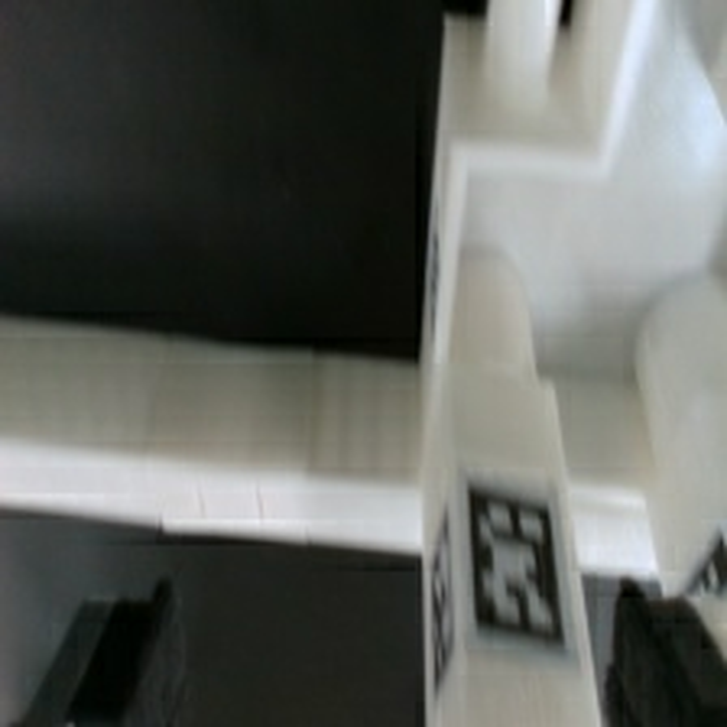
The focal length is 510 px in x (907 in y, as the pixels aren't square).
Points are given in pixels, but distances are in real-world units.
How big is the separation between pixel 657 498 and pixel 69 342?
7.83 inches

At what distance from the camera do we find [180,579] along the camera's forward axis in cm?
26.1

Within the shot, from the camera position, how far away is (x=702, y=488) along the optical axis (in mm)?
145

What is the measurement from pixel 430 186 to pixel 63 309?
0.436 feet

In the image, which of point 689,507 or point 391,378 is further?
point 391,378

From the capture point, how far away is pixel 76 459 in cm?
16.7

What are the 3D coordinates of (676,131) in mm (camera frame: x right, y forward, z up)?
(82, 137, 34)

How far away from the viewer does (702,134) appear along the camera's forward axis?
0.137 meters

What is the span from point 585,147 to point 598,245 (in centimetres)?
4.5

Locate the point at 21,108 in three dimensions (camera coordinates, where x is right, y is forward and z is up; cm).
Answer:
(-10.2, 15.1, 4.1)

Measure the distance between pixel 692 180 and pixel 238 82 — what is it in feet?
0.417

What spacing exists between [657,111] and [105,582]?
0.887ft

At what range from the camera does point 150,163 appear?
0.156 meters

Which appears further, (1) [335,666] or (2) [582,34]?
(1) [335,666]

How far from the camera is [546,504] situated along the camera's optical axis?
12.7 cm

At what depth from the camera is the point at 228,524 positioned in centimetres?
17.8

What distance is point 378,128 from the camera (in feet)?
0.475

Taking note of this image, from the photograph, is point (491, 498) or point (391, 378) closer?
point (491, 498)

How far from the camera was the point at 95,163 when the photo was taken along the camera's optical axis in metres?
0.157

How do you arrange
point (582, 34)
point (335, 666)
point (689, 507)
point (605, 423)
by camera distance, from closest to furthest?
1. point (582, 34)
2. point (689, 507)
3. point (605, 423)
4. point (335, 666)

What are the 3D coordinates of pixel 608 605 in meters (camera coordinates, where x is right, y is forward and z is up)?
(0.115, 0.247, -0.067)

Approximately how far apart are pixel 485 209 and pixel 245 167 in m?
0.072

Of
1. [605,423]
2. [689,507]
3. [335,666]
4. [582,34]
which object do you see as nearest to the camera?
[582,34]
